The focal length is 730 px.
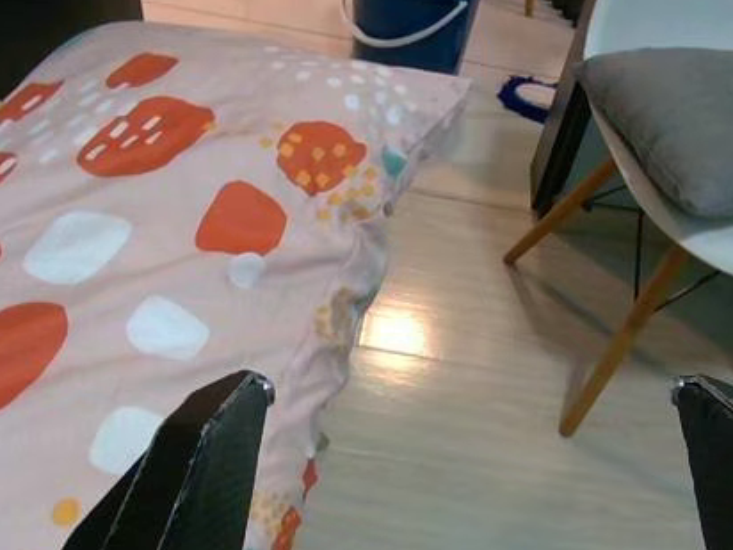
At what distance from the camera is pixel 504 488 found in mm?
962

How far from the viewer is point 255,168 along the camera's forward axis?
0.49 m

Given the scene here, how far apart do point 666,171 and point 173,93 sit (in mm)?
485

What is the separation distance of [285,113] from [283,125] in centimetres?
1.6

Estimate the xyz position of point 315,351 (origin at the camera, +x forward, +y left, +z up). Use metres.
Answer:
(0.456, 0.032, -0.048)

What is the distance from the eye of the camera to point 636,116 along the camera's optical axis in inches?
30.52

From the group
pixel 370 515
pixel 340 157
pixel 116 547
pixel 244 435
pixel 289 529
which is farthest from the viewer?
pixel 370 515

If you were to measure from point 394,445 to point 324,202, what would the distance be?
22.48 inches

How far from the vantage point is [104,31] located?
2.027ft

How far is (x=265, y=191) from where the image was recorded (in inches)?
19.01

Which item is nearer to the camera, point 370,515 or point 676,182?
point 676,182

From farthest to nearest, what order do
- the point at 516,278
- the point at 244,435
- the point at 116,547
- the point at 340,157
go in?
the point at 516,278
the point at 340,157
the point at 244,435
the point at 116,547

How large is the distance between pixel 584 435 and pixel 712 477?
1004mm

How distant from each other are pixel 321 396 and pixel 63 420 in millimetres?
146

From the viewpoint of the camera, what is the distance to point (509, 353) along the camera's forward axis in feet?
3.70

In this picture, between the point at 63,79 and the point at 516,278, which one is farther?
the point at 516,278

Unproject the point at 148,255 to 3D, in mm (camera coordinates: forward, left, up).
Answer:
(438, 127, 11)

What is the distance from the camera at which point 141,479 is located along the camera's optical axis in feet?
0.27

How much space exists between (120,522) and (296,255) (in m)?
0.40

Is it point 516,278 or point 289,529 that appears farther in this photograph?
point 516,278

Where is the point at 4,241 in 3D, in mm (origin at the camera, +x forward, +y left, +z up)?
(435, 207, 19)

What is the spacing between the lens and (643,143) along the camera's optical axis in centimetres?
76.5

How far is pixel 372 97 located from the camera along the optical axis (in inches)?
22.65
